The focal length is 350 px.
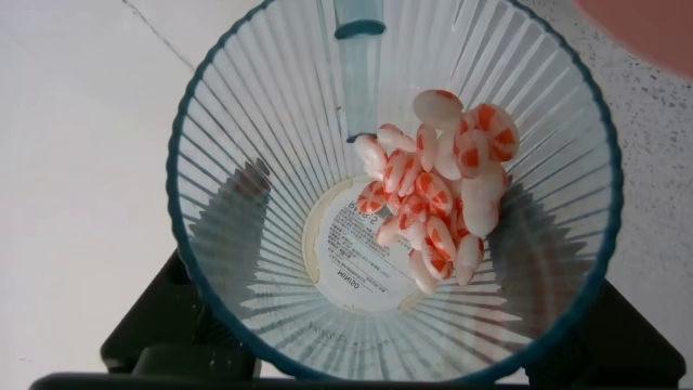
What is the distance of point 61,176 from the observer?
0.925 feet

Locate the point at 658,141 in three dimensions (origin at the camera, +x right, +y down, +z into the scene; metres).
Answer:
(0.220, -0.036, 0.238)

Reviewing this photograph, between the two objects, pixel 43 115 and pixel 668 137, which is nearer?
pixel 668 137

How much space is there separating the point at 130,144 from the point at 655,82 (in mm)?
359

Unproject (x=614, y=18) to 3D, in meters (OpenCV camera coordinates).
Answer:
(0.097, -0.062, 0.123)

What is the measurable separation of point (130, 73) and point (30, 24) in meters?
0.062

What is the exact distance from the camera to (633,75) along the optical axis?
0.727 feet

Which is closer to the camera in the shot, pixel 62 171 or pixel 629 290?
pixel 62 171

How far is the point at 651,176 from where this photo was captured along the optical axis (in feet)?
0.873

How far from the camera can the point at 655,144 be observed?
242mm

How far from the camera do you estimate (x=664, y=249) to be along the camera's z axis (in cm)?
31.3

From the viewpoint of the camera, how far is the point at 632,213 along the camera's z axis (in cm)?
31.8

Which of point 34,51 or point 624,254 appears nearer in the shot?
point 34,51

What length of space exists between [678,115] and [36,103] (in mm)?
428

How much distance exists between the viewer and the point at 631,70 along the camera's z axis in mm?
221

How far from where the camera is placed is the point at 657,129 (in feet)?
0.763

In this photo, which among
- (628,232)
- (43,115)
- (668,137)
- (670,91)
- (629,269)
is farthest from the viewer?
(629,269)

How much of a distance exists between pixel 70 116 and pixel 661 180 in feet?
1.448

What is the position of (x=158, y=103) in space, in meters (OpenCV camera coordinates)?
(-0.130, -0.065, 0.250)

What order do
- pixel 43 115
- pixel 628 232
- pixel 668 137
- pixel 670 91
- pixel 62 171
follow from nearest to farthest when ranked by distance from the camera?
pixel 670 91 → pixel 668 137 → pixel 43 115 → pixel 62 171 → pixel 628 232

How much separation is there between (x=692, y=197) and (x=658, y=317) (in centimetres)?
24.7

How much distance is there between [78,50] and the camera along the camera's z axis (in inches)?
9.01

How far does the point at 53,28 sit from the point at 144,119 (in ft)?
0.240
